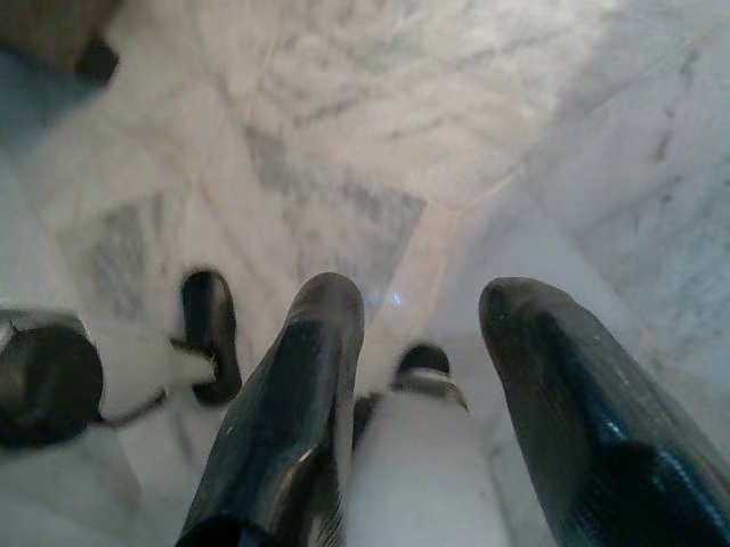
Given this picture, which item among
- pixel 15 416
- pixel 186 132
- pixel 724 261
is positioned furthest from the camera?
pixel 186 132

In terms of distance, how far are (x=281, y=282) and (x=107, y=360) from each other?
0.958 feet

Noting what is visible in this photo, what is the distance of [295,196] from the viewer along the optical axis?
25.11 inches

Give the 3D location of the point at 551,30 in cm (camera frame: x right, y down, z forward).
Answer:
(24.0, -30.8, 58.9)

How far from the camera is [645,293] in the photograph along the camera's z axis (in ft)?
1.914

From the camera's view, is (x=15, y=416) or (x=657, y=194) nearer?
(x=15, y=416)

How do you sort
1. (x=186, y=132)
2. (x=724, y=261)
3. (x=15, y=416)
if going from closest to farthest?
(x=15, y=416), (x=724, y=261), (x=186, y=132)

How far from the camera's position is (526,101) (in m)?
0.595

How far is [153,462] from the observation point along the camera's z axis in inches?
26.32

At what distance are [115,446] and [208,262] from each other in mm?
309

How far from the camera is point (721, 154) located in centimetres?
56.7

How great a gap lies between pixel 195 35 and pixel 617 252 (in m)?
0.648

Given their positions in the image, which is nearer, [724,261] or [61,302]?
[724,261]

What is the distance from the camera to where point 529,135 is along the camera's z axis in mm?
596

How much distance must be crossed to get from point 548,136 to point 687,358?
0.332 meters

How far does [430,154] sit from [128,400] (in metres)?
0.451

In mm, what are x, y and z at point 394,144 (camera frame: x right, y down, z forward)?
(38, -168, 618)

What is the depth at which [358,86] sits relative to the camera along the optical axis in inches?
24.51

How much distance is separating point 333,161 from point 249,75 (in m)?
0.172

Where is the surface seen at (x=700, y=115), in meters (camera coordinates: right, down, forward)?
(0.417, -0.191, 0.569)

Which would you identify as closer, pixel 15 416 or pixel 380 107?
pixel 15 416

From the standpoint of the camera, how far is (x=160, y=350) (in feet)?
1.546

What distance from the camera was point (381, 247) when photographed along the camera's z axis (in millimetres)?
623
